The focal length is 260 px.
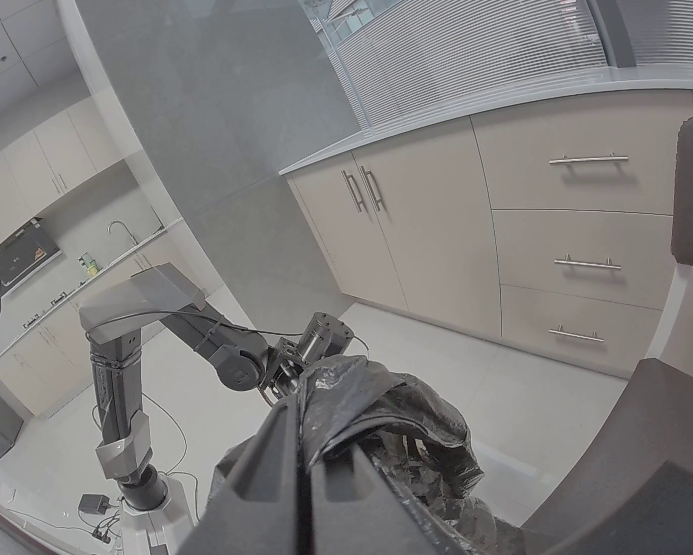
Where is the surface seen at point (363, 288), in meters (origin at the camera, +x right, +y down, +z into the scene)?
(0.081, 0.052, 1.207)

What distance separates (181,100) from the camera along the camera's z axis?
0.716 m

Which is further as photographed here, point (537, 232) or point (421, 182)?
point (421, 182)

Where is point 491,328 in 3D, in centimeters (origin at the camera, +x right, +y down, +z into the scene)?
(47.9, 16.8, 81.9)

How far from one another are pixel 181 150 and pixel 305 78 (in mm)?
706

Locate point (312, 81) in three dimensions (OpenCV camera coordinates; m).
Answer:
(-0.132, -0.947, 1.071)

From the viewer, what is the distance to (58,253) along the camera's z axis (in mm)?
1574

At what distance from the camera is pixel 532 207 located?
518 millimetres

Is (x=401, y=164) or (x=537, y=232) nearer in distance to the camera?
(x=537, y=232)

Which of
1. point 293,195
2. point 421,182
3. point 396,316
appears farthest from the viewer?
point 396,316

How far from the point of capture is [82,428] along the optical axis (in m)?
1.189

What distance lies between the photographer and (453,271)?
0.794 meters

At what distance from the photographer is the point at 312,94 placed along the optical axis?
42.70 inches

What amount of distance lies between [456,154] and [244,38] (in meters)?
1.030

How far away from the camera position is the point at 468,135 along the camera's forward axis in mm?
514

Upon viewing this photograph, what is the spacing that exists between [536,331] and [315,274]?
0.917 metres

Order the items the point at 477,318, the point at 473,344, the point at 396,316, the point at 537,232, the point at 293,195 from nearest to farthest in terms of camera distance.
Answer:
the point at 537,232 → the point at 477,318 → the point at 473,344 → the point at 293,195 → the point at 396,316

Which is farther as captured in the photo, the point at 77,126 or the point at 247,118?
the point at 77,126

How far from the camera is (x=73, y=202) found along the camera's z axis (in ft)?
5.283

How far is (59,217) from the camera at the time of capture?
1.538 meters

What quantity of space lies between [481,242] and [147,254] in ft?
7.988

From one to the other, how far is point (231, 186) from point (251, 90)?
0.430 meters

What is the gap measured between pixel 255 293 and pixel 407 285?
61.5cm
